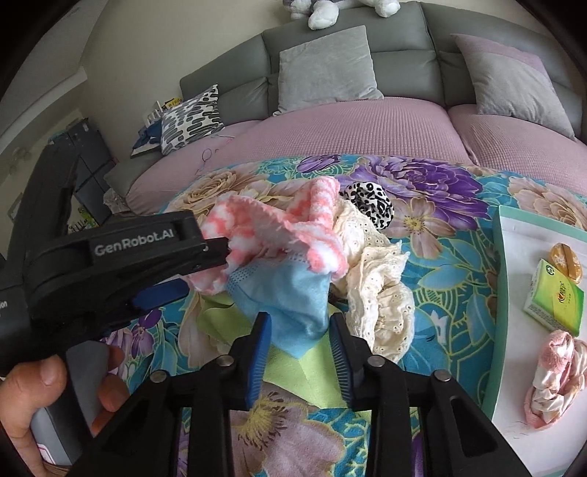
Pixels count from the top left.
Which one is less deep in the scene, the spot at (426,132) or the spot at (152,101)?
a: the spot at (426,132)
b: the spot at (152,101)
a
In this picture, how far from the camera is the spot at (313,373)?
a: 13.1 centimeters
b: 45.5 centimeters
c: 24.4 centimeters
d: 84.9 centimeters
a
Work out how much farther the spot at (466,373) lies from the camera than the spot at (127,239) does.
a: 2.1 centimeters
b: 4.1 centimeters
b
Depth to the spot at (433,127), please.
a: 37.1 centimeters
b: 78.7 centimeters
a
Estimate depth: the spot at (241,308).
a: 9.2 centimeters
b: 14.1 centimeters
b
